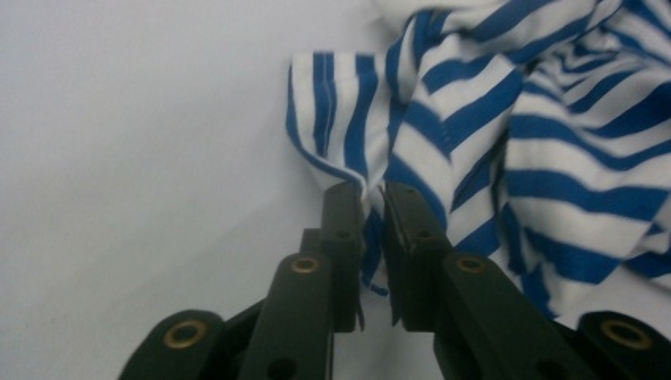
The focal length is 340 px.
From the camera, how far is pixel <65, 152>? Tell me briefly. From where the picture was taken, pixel <65, 152> is about 4.8 in away.
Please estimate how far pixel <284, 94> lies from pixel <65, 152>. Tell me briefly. Going straight from pixel <284, 94> to pixel <65, 152> covers 3.3 in.
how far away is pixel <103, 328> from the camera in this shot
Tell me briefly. Measured from the camera, pixel <103, 328> is 3.9 in away.
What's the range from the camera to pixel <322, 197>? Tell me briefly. The depth of pixel <322, 197> is 4.5 in.
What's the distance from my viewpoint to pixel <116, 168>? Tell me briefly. Measured from the camera, pixel <116, 168> is 4.8 in away.
